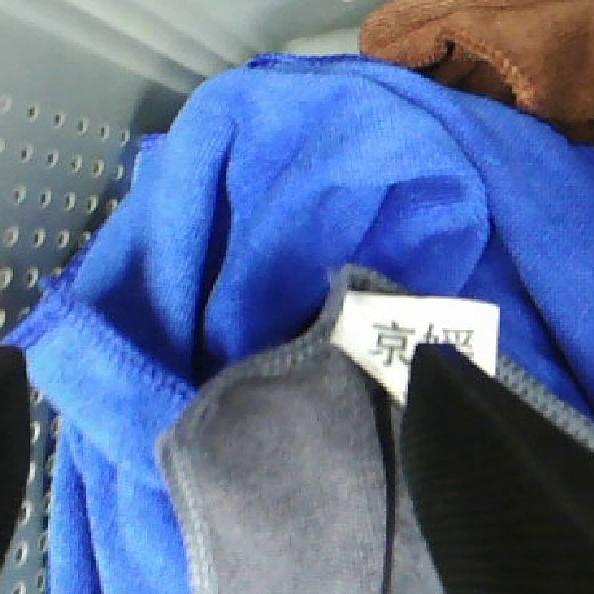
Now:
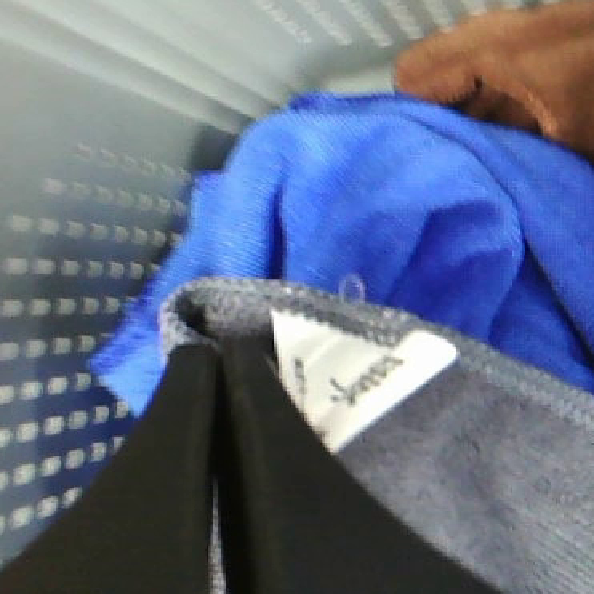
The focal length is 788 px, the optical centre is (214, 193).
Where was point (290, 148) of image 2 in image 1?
[241, 109]
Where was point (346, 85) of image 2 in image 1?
[309, 45]
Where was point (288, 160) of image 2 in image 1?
[238, 123]
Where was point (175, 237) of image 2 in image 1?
[112, 205]
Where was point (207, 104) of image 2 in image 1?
[154, 59]
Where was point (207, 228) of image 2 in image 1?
[144, 195]
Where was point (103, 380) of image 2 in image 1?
hidden
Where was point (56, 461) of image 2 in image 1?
out of view
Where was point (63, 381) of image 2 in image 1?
out of view
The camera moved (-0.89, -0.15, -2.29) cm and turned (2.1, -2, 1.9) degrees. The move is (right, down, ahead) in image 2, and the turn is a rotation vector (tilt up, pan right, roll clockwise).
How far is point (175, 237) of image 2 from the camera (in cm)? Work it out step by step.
Same point in image 1: (112, 205)
Lens distortion: small
Without the rotation = (112, 205) rotated by (-2.1, 2, -1.9) degrees = (141, 237)
Shift in x = 141 - 175 = -34 px
Pixels from centre = 141 - 214 = -73 px
Depth = (focal length × move right - pixels from centre × move ahead) / shift = (788 × (-0.89) - (-73) × (-2.29)) / (-34) = (-701.32 - 167.17) / (-34) = -868.49 / (-34) = 25.5 cm
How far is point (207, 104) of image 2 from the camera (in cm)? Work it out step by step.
Same point in image 1: (154, 59)
Lens distortion: small
Without the rotation = (154, 59) rotated by (-2.1, 2, -1.9) degrees = (178, 90)
Shift in x = 178 - 207 = -29 px
Pixels from centre = 178 - 214 = -36 px
Depth = (focal length × move right - pixels from centre × move ahead) / shift = (788 × (-0.89) - (-36) × (-2.29)) / (-29) = (-701.32 - 82.44) / (-29) = -783.76 / (-29) = 27.0 cm
